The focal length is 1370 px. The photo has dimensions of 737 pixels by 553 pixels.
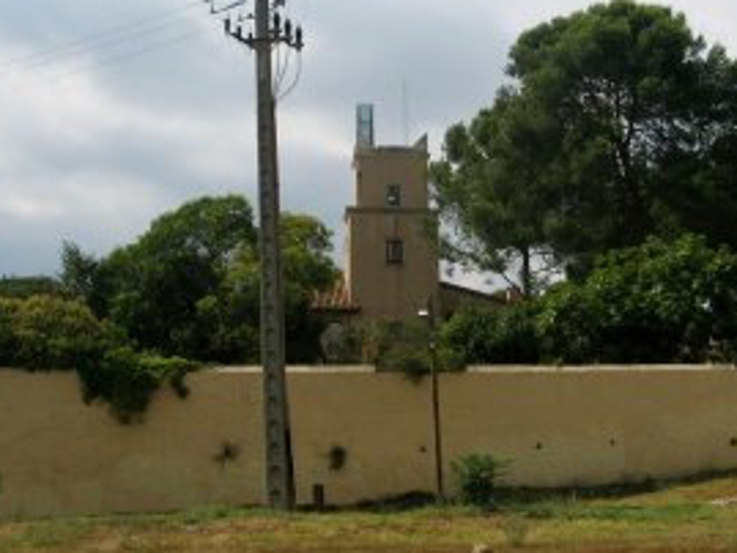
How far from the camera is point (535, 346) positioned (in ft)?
86.5

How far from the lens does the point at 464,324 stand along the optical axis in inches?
1046

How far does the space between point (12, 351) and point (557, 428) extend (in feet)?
29.5

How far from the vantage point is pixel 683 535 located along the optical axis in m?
14.7

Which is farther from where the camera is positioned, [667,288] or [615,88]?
[615,88]

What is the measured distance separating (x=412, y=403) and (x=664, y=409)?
14.3 feet

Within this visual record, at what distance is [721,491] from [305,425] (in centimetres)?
680

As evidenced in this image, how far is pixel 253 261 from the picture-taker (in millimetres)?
41992

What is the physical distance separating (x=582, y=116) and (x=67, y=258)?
1567 centimetres

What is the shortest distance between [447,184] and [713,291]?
15.5 metres

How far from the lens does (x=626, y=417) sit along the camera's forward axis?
2335 centimetres

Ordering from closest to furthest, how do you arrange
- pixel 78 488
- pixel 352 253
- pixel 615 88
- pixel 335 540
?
pixel 335 540 → pixel 78 488 → pixel 615 88 → pixel 352 253

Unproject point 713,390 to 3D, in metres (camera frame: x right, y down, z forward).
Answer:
(5.98, 1.97, 23.52)

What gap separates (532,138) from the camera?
35598 millimetres

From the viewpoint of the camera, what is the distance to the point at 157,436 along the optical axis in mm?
22271

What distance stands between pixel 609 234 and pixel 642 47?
4.84m

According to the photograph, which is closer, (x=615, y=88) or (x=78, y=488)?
(x=78, y=488)

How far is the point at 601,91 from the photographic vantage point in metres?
35.3

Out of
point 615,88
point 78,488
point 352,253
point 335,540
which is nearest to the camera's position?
point 335,540

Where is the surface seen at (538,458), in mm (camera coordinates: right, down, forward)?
(2876, 3075, 23142)

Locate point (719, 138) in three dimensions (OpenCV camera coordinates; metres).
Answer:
(9.21, -3.63, 35.47)

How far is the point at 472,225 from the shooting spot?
37.9 m
